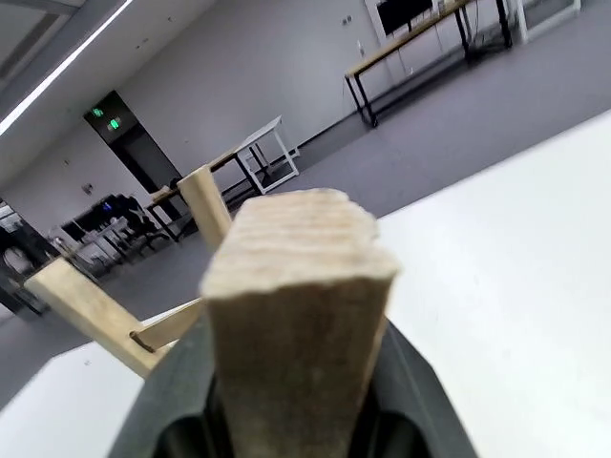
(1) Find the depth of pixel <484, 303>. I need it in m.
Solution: 0.260
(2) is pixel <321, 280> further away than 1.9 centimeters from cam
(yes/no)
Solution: yes
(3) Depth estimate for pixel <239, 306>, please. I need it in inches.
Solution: 1.9
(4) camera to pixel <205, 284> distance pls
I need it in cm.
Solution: 5.1
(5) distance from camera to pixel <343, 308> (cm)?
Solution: 5.0
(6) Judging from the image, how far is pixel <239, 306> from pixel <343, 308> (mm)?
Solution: 18
